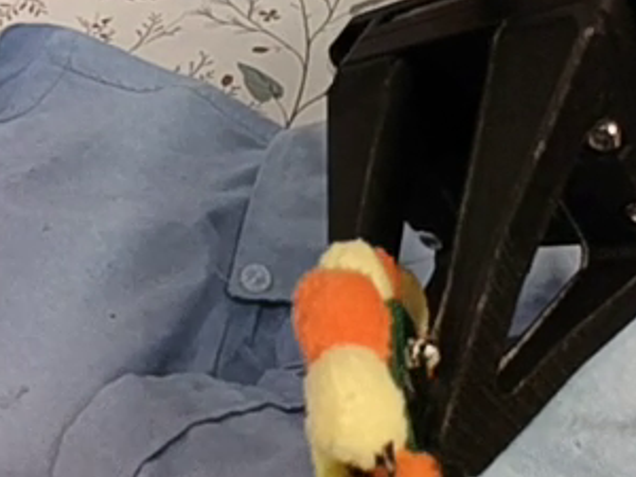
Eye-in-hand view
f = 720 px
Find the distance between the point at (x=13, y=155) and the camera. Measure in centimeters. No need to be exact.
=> 29 cm.
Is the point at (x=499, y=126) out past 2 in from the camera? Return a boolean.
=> True
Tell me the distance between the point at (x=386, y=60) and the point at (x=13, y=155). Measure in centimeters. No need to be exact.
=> 20 cm.
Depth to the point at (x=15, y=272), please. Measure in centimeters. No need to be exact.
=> 25 cm.
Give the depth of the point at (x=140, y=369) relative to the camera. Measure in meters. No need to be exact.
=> 0.23 m.
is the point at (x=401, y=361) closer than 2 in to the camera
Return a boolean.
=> False
